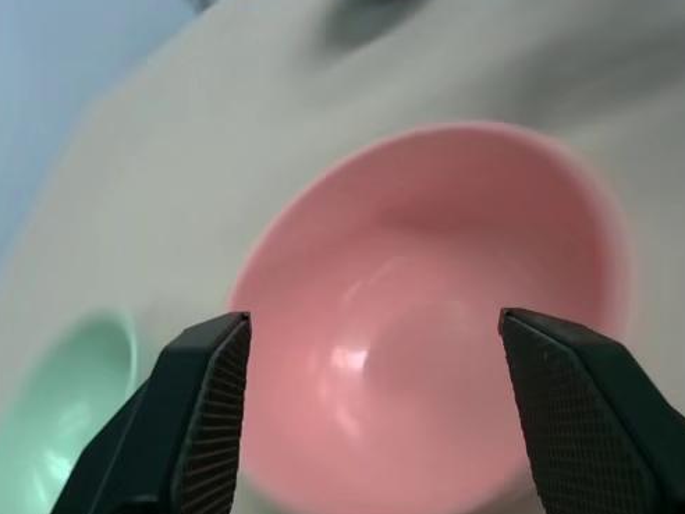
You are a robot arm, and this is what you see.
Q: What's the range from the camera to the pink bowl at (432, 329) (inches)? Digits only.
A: 9
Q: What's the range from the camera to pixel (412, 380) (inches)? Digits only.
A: 8
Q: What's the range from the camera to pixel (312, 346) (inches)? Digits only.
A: 9
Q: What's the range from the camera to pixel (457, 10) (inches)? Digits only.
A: 14
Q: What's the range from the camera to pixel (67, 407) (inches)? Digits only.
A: 13
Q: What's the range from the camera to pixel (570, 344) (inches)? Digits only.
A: 3
